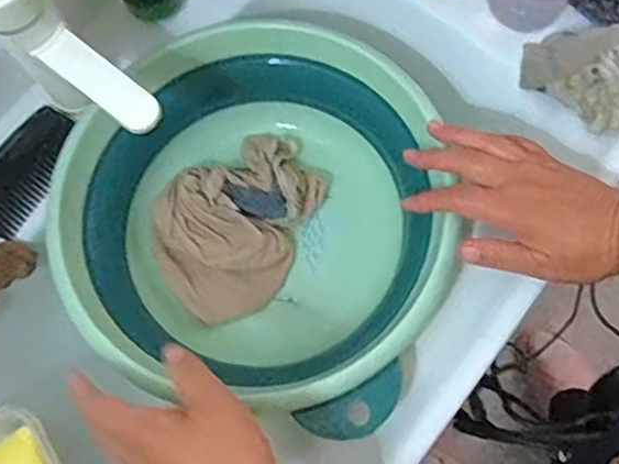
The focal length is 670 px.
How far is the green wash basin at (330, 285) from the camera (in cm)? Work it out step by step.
Endpoints: (46, 229), (463, 229)
Physical size: about 34.7 cm
Apparent size = 463 - 46 = 417 px
Depth = focal length * physical size / apparent size = 670 * 34.7 / 417 = 55.8 cm
